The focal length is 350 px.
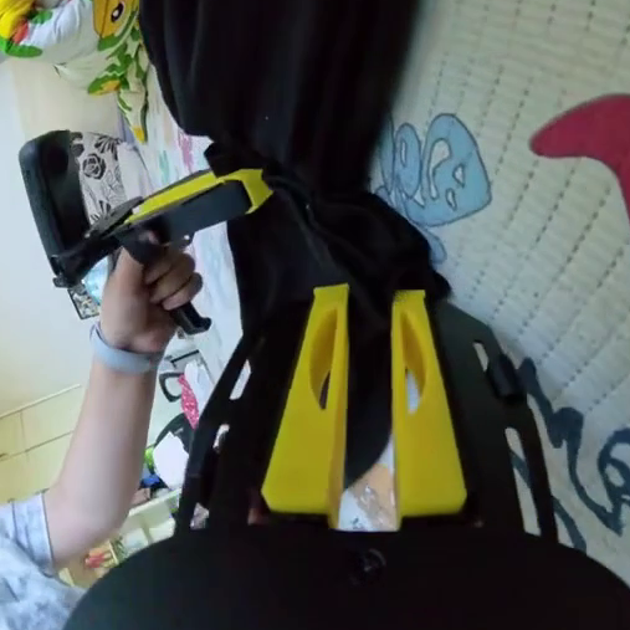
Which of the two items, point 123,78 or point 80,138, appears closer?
point 123,78

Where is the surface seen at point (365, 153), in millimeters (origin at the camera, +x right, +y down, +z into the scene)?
(23, -77, 155)

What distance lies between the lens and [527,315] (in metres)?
0.111

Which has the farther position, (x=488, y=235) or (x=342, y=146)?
(x=342, y=146)

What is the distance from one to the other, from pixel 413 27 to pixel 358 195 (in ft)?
0.265

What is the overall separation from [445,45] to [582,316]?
0.367 feet

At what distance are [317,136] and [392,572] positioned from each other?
152mm

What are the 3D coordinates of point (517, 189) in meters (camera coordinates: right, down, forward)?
(0.068, -0.042, 0.100)

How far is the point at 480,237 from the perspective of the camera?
12.0 cm

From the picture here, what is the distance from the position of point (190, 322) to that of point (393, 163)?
0.713ft

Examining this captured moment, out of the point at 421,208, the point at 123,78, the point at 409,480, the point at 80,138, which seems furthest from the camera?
the point at 80,138

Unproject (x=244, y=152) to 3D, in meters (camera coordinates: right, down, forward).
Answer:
(-0.043, -0.092, 0.188)

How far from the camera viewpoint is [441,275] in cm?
14.3

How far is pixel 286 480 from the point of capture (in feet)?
0.217

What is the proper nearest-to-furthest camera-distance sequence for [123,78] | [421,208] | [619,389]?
[619,389]
[421,208]
[123,78]

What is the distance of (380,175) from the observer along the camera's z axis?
15.7cm

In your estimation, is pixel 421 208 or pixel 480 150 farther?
pixel 421 208

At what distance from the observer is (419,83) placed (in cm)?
11.9

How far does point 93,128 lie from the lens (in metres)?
1.348

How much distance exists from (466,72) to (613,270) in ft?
0.283

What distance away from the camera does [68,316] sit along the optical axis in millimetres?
2303

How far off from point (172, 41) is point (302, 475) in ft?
0.632

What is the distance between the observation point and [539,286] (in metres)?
0.103
